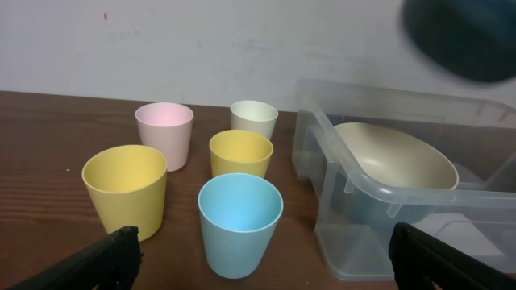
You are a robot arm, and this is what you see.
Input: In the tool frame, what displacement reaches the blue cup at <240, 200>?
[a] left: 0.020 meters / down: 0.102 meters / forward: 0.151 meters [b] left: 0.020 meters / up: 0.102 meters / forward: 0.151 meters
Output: a
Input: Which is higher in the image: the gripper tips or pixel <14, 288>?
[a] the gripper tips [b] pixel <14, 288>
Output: a
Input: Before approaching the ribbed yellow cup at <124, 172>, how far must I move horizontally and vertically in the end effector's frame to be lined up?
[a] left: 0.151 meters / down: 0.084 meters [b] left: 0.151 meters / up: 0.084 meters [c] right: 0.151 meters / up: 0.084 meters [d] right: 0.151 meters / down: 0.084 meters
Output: a
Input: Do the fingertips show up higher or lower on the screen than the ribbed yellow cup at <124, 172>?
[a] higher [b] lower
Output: b
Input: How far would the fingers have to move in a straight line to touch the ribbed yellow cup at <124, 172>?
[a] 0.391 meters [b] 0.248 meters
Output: b
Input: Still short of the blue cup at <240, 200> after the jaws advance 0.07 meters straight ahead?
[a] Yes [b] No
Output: a
